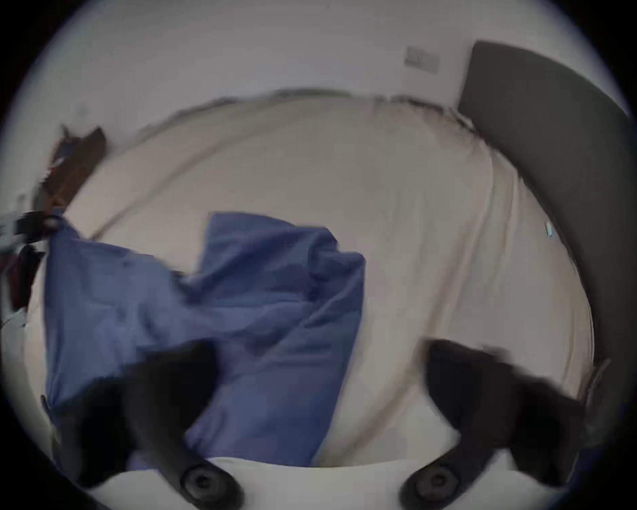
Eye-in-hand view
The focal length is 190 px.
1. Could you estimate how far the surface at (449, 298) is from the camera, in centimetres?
~16.4 centimetres
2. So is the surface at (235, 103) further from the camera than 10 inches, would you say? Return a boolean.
True
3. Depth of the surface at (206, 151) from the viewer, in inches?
~12.5 inches
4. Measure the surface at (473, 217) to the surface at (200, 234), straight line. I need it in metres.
~0.376 metres
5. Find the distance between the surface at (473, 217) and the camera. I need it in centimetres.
~22.3 centimetres
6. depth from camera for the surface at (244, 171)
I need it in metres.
~0.270 metres
